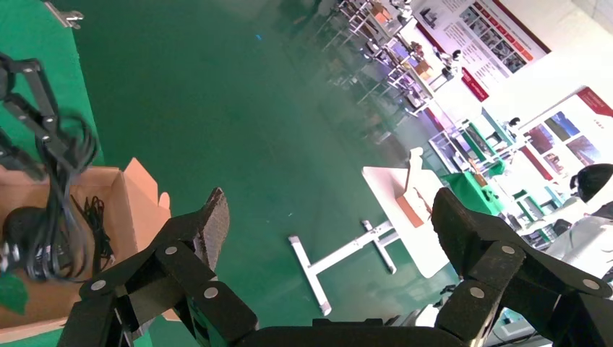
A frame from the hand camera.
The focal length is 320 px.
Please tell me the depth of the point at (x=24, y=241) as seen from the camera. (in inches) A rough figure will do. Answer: 18 in
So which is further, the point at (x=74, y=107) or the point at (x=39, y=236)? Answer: the point at (x=74, y=107)
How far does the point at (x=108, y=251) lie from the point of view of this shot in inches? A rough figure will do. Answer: 21 in
